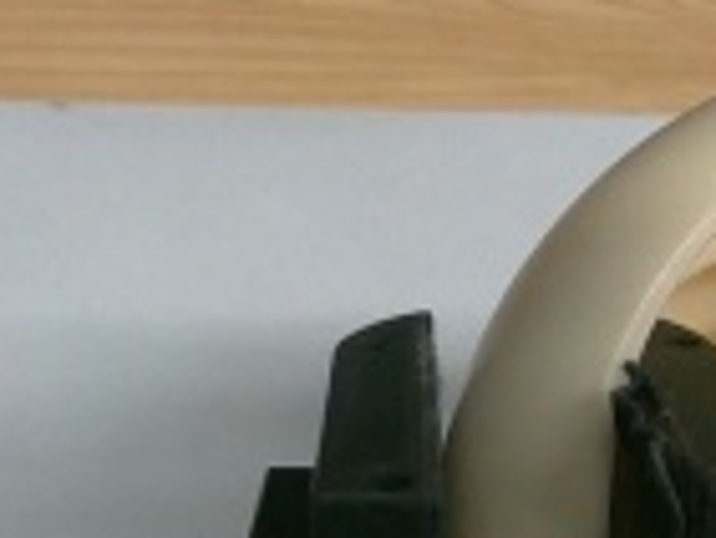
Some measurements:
Q1. Please tell me the depth of the surface at (464, 144) as seen from the camera.
1) 14.1 centimeters
2) 27.7 centimeters
3) 54.3 centimeters
A1. 2

Q2. Compare the depth of the surface at (241, 27) and the surface at (291, 342); which is closer to the camera?
1) the surface at (291, 342)
2) the surface at (241, 27)
A2. 1

Q3. In three-dimensional space, how far apart are the surface at (241, 27) and the surface at (291, 342)?
1) 23.2 centimeters
2) 6.3 centimeters
3) 12.1 centimeters
A3. 3

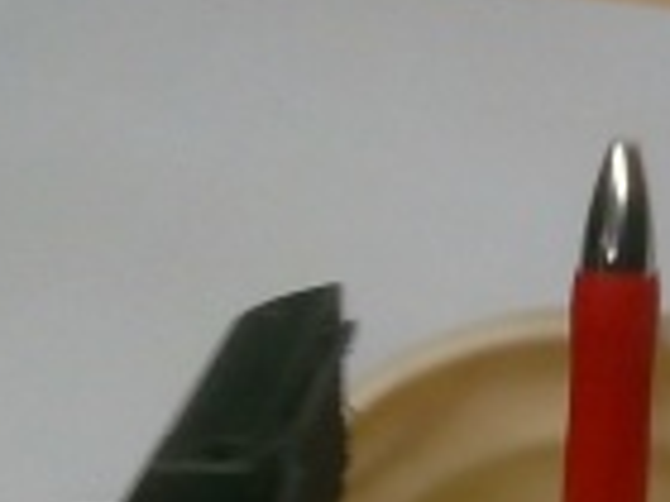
Q4. Please tell me the depth of the surface at (203, 246) as seen from the camera.
1) 33.5 centimeters
2) 49.0 centimeters
3) 71.7 centimeters
4) 22.9 centimeters
A4. 1

Q5. In three-dimensional space, how far apart are the surface at (78, 442) and the surface at (203, 246)?
1) 16.3 centimeters
2) 35.6 centimeters
3) 7.4 centimeters
A5. 3

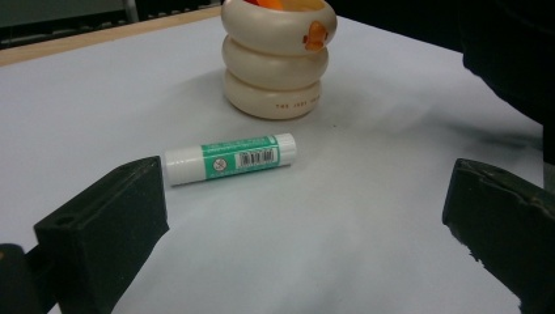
Q6. Please tell me the depth of the surface at (369, 270) as seen from the camera.
1) 9.3 centimeters
2) 17.4 centimeters
A6. 2

Q7. In three-dimensional space, how far apart are the surface at (45, 58) and the surface at (202, 296)?
1) 48.2 centimeters
2) 67.8 centimeters
3) 34.2 centimeters
A7. 3

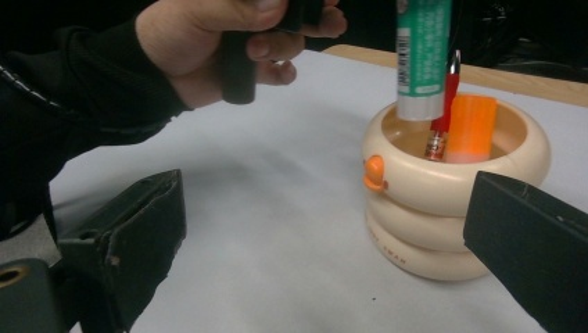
Q8. Please tell me the depth of the surface at (379, 190) as seen from the camera.
1) 10.2 centimeters
2) 18.0 centimeters
3) 31.7 centimeters
4) 5.8 centimeters
A8. 2

Q9. In three-dimensional space, how far apart are the surface at (567, 117) and the surface at (379, 190)?
1) 57.0 centimeters
2) 27.6 centimeters
A9. 2

